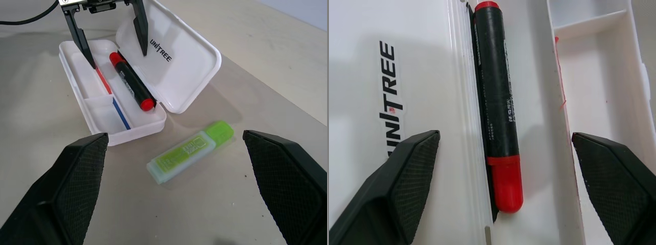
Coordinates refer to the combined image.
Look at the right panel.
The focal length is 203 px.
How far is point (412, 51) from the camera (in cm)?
10.0
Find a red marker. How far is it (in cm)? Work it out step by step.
Pixel: (496, 101)
Edges: (480, 109), (513, 105)
Span in the image = sqrt((513 - 480)**2 + (109 - 105)**2) = 33 px
Physical span ~ 1.9 cm
Distance = focal length * physical span / span in the image = 203 * 1.9 / 33 = 11.7 cm
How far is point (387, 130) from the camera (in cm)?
8.5
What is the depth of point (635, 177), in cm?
6.2
